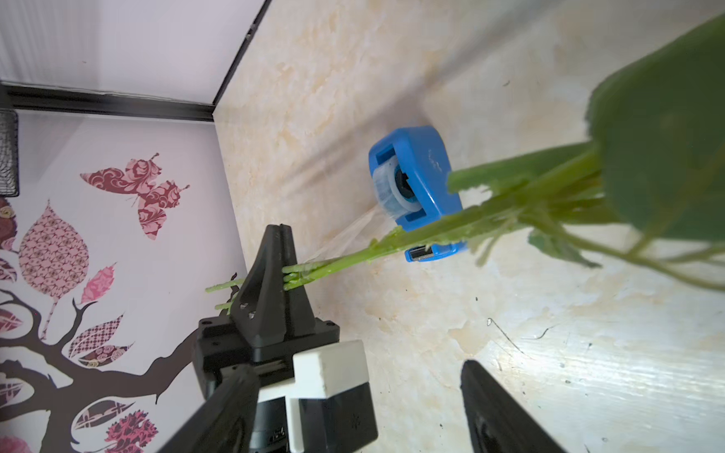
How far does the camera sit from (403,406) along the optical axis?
1.176 ft

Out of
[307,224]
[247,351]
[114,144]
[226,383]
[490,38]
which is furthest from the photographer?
[114,144]

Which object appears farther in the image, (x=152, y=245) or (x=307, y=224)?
(x=152, y=245)

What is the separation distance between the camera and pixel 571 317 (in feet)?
0.699

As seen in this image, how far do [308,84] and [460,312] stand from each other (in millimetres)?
349

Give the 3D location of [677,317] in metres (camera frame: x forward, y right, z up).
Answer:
(0.174, 0.192, -0.052)

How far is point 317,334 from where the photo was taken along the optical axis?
21.8 centimetres

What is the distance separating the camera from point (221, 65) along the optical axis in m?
0.590

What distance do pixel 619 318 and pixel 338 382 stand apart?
19.6 cm

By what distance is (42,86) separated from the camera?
52.3cm

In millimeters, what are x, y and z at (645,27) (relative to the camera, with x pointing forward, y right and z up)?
(164, 167, 109)

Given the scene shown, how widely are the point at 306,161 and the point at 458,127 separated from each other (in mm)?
253

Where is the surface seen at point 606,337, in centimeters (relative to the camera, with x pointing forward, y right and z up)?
(20.0, 17.2, -7.3)

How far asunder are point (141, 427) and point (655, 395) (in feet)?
2.616

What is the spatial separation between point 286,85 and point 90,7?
0.310 metres

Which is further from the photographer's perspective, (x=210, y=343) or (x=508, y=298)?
(x=508, y=298)

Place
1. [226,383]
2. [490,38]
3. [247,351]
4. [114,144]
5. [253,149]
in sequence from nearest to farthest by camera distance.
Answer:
1. [226,383]
2. [247,351]
3. [490,38]
4. [253,149]
5. [114,144]

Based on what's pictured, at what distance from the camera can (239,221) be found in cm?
68.5

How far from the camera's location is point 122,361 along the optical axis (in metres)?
0.564

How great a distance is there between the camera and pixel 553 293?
22.0cm

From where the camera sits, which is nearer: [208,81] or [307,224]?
[307,224]

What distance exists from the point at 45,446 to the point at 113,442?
9.5 centimetres

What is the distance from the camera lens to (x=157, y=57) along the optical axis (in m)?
0.531
